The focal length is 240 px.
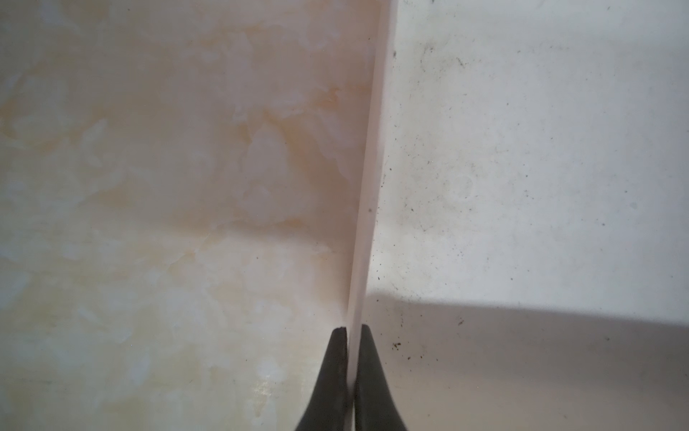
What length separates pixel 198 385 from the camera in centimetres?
14.4

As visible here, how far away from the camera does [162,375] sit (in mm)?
143

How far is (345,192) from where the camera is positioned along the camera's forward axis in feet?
0.470

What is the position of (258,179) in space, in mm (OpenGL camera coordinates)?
(-51, 16, -142)

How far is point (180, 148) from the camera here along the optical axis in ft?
0.456

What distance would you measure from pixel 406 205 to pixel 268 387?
0.132 meters

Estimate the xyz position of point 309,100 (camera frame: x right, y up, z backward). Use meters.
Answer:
(-0.022, 0.059, -0.142)

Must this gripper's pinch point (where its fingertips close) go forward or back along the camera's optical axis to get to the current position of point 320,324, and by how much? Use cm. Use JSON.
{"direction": "forward", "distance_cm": 5.2}

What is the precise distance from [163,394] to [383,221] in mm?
163

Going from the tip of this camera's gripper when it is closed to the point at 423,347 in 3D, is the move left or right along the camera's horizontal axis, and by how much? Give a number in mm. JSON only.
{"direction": "right", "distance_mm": 47}

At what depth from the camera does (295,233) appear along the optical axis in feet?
0.471

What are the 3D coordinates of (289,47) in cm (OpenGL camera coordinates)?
(-3.3, 8.7, -14.1)

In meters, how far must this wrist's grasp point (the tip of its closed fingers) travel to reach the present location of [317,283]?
0.055

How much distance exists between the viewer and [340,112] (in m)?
0.142

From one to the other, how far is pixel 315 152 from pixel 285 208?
36 mm

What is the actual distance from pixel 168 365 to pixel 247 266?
72 mm

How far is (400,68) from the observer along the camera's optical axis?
0.454 feet

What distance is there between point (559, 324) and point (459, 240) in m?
0.080

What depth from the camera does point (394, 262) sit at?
144mm

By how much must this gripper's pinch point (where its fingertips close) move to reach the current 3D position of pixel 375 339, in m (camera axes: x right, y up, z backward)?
(0.018, -0.023, -0.051)

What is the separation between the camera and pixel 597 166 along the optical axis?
14.3 cm

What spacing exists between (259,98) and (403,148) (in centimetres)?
8.8
